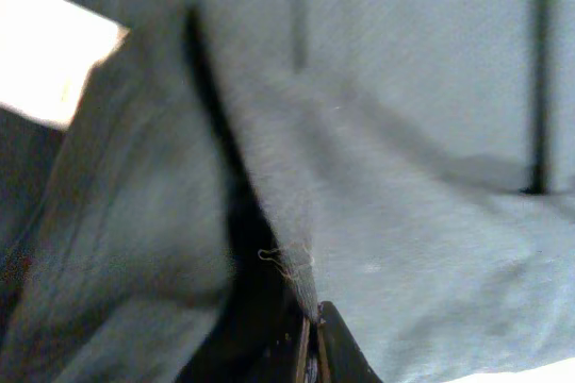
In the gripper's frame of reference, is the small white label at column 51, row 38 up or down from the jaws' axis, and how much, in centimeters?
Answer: Move 6.9 cm up.
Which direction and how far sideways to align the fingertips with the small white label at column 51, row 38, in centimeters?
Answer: Roughly 6.7 cm to the left.
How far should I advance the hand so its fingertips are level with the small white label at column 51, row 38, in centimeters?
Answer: About 2.6 cm along the axis.
